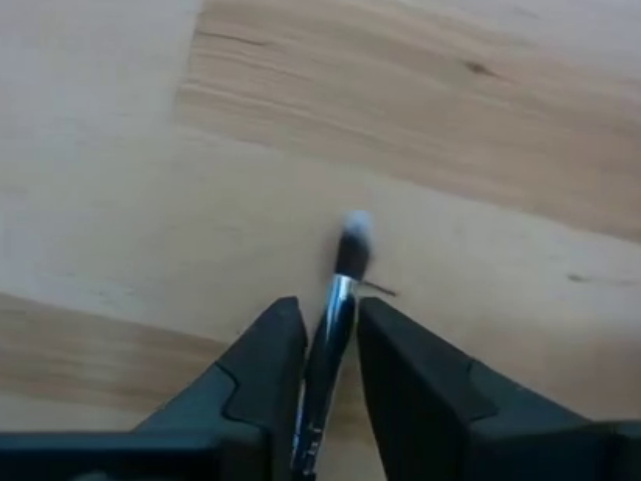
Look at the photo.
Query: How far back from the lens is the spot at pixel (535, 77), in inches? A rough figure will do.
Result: about 5 in
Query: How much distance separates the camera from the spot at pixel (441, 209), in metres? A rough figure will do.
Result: about 0.12 m
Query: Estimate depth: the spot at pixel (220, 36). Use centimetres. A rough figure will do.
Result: about 12 cm
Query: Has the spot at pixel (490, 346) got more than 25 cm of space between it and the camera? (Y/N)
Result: N
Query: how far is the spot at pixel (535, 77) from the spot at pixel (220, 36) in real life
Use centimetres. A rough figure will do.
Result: about 8 cm
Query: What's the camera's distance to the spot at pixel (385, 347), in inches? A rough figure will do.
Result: about 3 in
